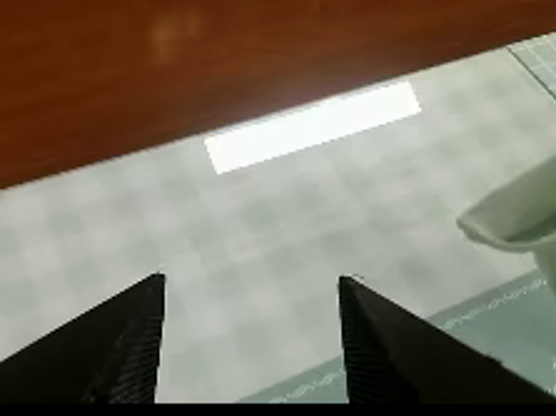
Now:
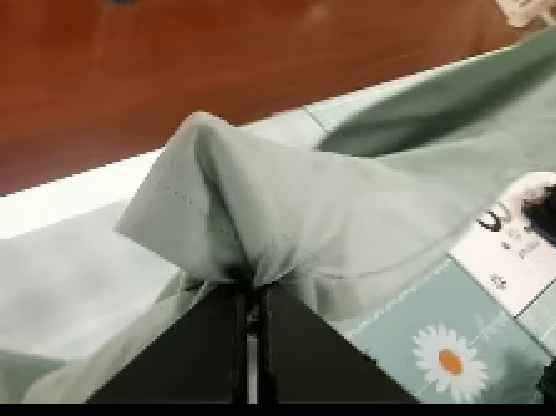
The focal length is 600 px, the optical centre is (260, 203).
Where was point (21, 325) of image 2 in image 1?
[193, 243]
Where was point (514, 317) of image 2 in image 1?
out of view
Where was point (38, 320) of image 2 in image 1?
[207, 240]
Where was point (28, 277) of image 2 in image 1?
[202, 202]
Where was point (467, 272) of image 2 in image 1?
out of view
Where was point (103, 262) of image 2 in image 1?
[269, 193]
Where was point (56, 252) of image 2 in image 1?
[228, 181]
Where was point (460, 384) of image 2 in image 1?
out of view
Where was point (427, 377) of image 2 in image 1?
out of view
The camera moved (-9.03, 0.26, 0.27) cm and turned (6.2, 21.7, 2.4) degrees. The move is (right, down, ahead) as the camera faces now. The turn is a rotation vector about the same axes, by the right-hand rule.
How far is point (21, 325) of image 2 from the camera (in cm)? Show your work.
In image 1: (193, 243)
Lens distortion: small
With the camera's turn undone = (193, 243) rotated by (-6.2, -21.7, -2.4) degrees = (-60, 328)
Shift in x = -60 - 21 = -81 px
Pixels from centre = -60 - 260 = -320 px
Depth = (focal length * move right - pixels from centre * move ahead) / shift = (600 * (-9.03) - (-320) * 0.27) / (-81) = (-5418 - (-86.4)) / (-81) = -5331.6 / (-81) = 65.8 cm
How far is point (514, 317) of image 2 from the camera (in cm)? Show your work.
In image 1: out of view, so can't triangulate
Depth by eye ~ 98.5 cm
